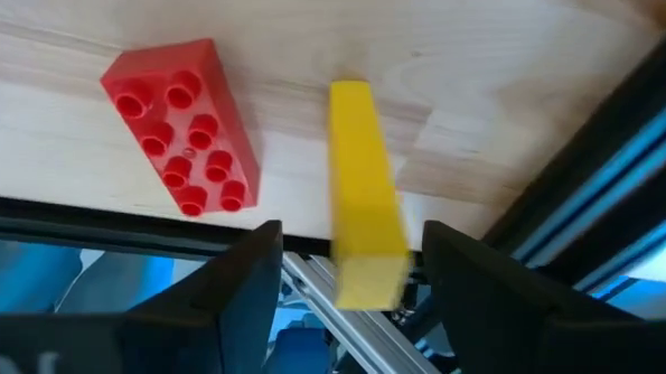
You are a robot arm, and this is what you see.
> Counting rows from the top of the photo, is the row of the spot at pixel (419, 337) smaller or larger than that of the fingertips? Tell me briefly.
The row number is larger for the spot at pixel (419, 337).
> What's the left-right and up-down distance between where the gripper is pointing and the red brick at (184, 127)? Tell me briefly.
Approximately 5.6 centimetres to the left and 2.7 centimetres up.
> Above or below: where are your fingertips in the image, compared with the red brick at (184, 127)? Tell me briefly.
In the image, the fingertips are below the red brick at (184, 127).
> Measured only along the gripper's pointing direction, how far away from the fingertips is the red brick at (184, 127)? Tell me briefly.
Approximately 2.1 centimetres.
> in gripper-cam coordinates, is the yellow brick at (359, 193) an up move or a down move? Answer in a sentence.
I'd say up.
